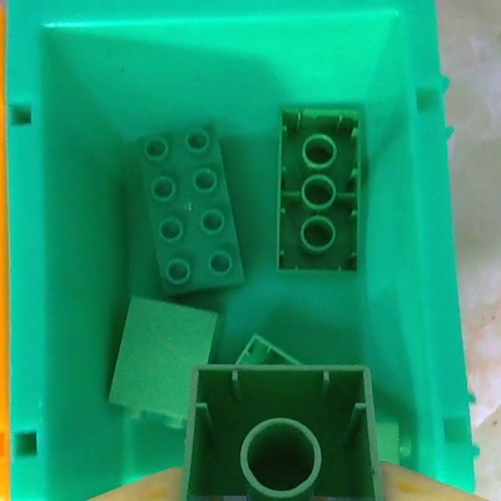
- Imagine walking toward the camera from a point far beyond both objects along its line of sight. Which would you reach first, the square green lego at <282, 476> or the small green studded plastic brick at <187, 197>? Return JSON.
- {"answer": "the small green studded plastic brick"}
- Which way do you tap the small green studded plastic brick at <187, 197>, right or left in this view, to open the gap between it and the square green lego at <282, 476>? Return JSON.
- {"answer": "left"}
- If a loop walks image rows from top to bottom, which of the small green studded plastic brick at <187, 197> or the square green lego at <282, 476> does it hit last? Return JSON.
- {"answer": "the square green lego"}
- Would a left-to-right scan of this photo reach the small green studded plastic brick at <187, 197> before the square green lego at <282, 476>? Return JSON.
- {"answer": "yes"}
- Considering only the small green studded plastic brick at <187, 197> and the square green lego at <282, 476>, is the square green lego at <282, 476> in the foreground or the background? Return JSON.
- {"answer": "the foreground"}
